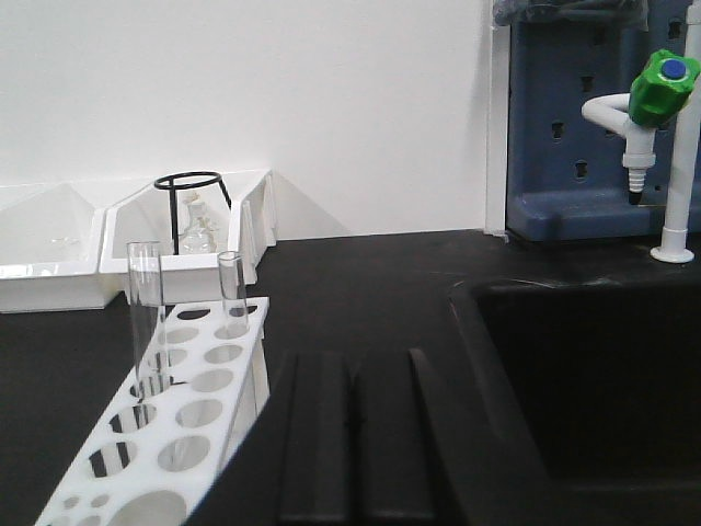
> Out of the spot at column 395, row 506 and the spot at column 146, row 110, which is closer in?
The spot at column 395, row 506
> Estimate the camera's range to the spot at column 519, row 480. Answer in mm. No need to be exact. Say it as you would aloud.
Seventy-two millimetres
> How far does the camera sit from the spot at column 181, row 459 (mm)? No need to be exact. Say it as you would aloud.
Two hundred forty-nine millimetres
> Camera-to-spot at column 412, row 414 range (mm)? No need to be exact. Say it as you would aloud.
Ninety-two millimetres
> how far away is the spot at column 233, row 191 from the camera in this shot
Answer in mm. No need to be exact. Say it as you would aloud.
Seven hundred seventy-nine millimetres
> From this vantage point, how far off is the spot at column 477, row 147 (mm)? No need to be exact. Say it as you would aloud.
Seven hundred sixty-one millimetres
> Please estimate how far the spot at column 181, row 459 lies from the spot at column 477, row 147. Answer in mm. No need to be exact. Say it as you would aloud.
Six hundred nineteen millimetres
> distance the spot at column 146, row 110 and the spot at column 395, row 506
Answer in mm. No need to be exact. Say it as you would aloud.
Seven hundred eighty-seven millimetres
